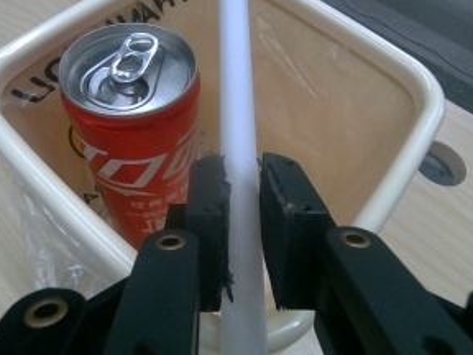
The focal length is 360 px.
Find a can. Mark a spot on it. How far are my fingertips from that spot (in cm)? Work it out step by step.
Where the fingertips would meet: at (235, 185), depth ≈ 11.2 cm
Can: at (135, 124), depth ≈ 13.1 cm
Forward = object depth − fingertip depth = 13.1 − 11.2 = 1.9 cm
Right of the fingertips ≈ -3.5 cm
Down from the fingertips ≈ -2.1 cm
Distance = √(forward² + right² + down²) = √(1.9² + (-3.5)² + (-2.1)²) = 4.5 cm
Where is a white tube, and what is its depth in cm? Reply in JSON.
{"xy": [240, 124], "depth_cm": 10.9}
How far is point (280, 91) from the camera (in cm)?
23.2
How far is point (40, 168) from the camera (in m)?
0.12
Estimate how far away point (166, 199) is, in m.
0.18
